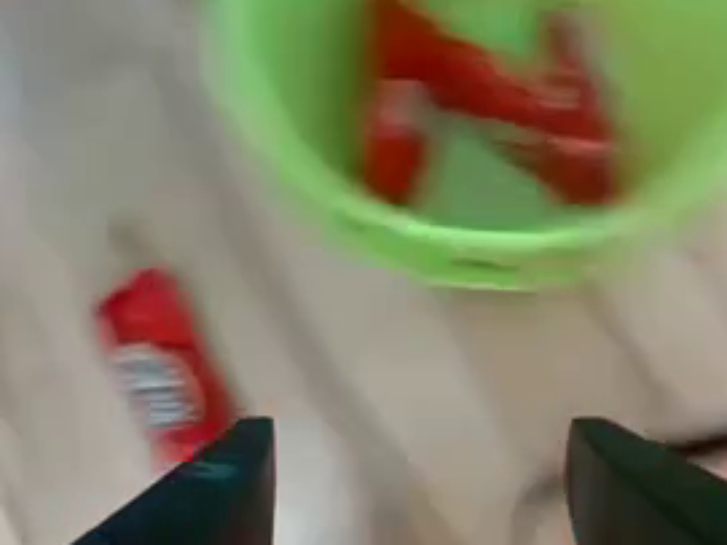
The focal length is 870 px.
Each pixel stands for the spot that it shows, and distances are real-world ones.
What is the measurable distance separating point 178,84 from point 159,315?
0.098 m

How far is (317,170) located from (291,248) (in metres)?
0.119

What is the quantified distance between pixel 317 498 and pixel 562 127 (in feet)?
0.511

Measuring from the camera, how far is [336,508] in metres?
0.309

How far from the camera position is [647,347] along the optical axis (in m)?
0.313

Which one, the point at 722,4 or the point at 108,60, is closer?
the point at 722,4

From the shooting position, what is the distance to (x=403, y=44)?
318mm

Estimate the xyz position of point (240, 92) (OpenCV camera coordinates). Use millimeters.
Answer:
(-31, -45, 223)

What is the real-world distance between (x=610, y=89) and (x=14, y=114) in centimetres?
23.2

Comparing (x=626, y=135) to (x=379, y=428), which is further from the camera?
(x=379, y=428)

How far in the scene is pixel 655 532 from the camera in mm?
81

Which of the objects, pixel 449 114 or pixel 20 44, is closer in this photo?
pixel 449 114

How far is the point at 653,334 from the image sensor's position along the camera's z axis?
0.314m

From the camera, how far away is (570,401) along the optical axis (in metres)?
0.311

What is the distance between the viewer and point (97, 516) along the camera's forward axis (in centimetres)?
31.6

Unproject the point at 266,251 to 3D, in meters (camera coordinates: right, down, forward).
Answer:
(-0.037, -0.008, 0.334)

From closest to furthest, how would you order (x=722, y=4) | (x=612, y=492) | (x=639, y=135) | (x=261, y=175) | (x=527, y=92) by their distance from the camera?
(x=612, y=492) < (x=722, y=4) < (x=639, y=135) < (x=527, y=92) < (x=261, y=175)

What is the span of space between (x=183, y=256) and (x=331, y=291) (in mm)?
59

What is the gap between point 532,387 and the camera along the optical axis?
0.313m

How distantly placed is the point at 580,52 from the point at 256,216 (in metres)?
0.132

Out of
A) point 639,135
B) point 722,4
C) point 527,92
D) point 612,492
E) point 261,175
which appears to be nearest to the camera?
point 612,492

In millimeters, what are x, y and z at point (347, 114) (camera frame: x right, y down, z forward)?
(-6, -57, 318)

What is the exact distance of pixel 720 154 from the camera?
0.684ft
